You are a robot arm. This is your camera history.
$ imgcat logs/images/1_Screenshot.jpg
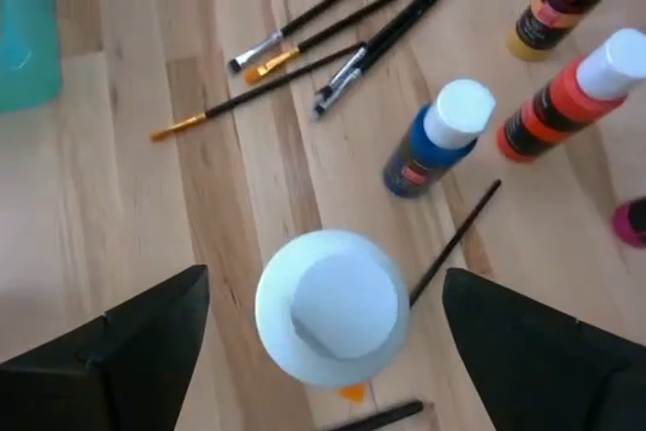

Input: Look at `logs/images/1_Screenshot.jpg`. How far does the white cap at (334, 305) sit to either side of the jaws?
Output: right by 0.1 cm
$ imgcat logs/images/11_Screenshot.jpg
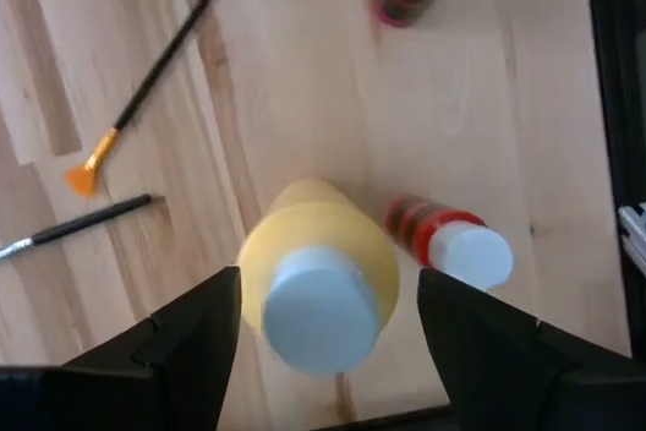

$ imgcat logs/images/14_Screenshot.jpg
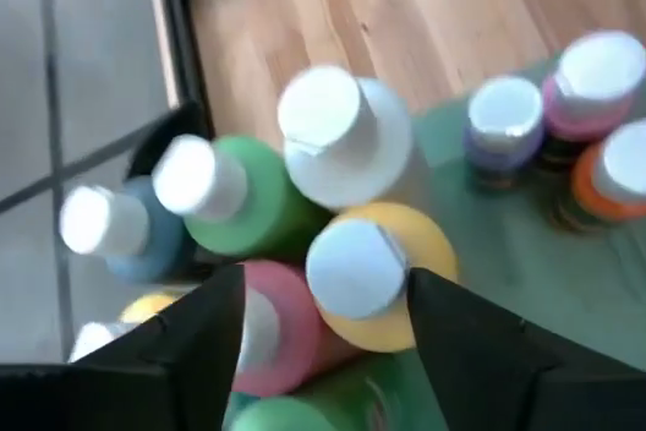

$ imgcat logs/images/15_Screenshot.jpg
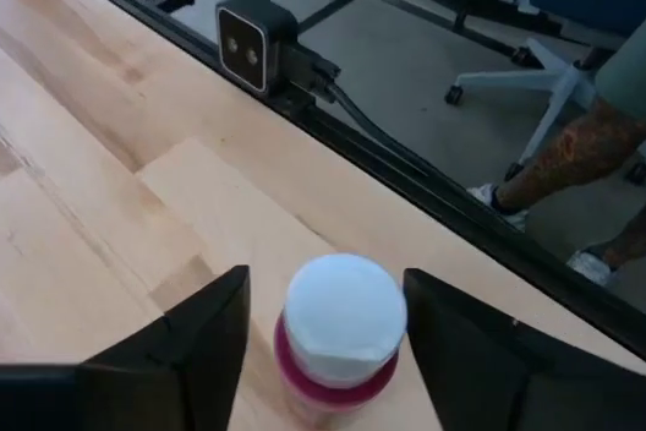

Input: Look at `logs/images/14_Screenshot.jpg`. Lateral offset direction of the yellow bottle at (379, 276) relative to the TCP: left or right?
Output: right
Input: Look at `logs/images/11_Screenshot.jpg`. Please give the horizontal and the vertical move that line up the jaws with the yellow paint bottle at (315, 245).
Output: left by 0.4 cm and up by 1.2 cm
